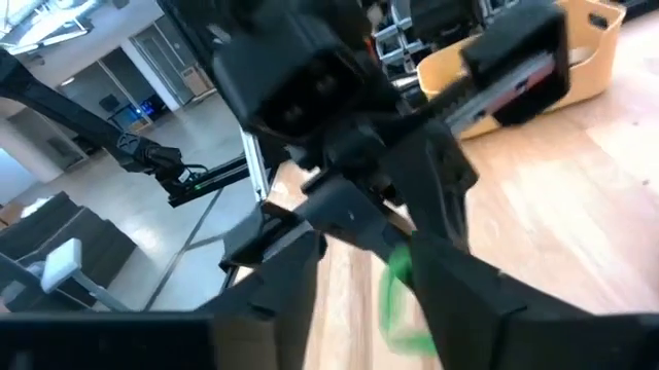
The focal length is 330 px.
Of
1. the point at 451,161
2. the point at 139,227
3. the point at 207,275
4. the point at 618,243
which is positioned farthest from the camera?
the point at 139,227

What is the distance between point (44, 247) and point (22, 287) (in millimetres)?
1442

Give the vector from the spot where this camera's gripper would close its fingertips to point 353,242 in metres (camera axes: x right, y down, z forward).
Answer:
(0.000, 0.007, 0.047)

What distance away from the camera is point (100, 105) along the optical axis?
468.4 cm

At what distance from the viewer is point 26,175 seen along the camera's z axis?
4.29m

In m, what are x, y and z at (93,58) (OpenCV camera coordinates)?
(-3.213, -1.746, 4.486)

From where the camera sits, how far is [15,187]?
13.740 ft

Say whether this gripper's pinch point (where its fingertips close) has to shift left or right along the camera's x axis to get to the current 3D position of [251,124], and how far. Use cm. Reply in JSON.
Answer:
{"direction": "left", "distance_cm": 4.0}

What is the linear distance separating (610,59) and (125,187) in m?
5.07

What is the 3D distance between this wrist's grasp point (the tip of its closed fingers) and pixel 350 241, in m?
0.05

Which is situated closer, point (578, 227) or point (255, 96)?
point (255, 96)

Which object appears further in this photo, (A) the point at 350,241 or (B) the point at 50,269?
(B) the point at 50,269

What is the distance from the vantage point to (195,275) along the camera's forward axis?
2.02m

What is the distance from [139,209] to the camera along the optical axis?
11.738 ft

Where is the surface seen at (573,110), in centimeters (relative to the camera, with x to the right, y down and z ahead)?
(26.7, -8.4, 36.6)

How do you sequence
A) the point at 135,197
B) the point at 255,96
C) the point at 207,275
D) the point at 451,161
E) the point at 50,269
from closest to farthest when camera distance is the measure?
the point at 255,96 → the point at 451,161 → the point at 50,269 → the point at 207,275 → the point at 135,197

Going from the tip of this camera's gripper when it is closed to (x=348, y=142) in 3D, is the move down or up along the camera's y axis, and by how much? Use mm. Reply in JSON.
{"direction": "up", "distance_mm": 39}

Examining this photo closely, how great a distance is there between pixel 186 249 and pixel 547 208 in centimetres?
243.8

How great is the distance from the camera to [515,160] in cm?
34.9

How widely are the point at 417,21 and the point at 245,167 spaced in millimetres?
398

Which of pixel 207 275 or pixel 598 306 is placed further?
pixel 207 275

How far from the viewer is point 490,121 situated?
388 mm

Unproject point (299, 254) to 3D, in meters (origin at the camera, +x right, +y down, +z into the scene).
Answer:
(-0.008, 0.017, 0.086)

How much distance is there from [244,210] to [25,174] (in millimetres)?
3818

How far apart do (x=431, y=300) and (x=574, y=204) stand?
258 millimetres

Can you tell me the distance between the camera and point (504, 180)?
13.15 inches

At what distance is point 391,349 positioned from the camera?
0.832ft
